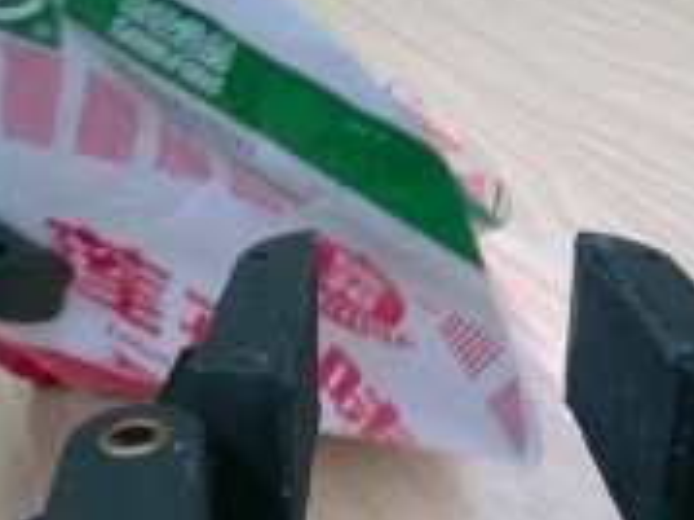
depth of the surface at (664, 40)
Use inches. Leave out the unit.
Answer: 15.3
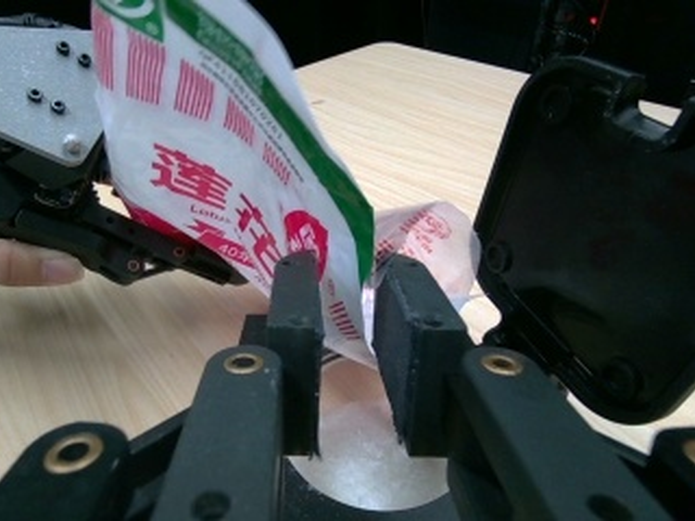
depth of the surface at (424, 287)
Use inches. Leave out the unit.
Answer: 3.6
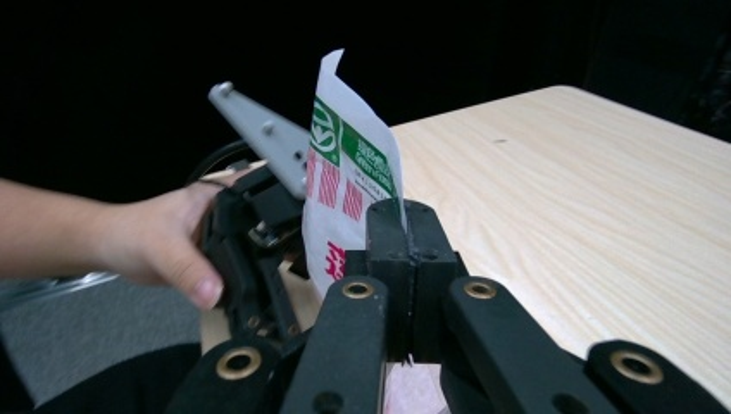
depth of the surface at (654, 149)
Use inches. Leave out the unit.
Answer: 17.5
